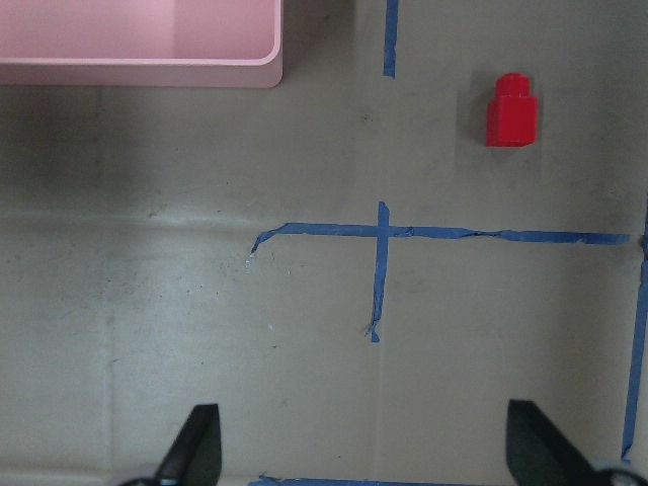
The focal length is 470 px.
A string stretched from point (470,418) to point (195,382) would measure 25.7 cm.
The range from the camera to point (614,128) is 41.2 cm.
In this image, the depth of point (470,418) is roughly 43.6 cm.
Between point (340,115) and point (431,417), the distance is 28.9 cm.
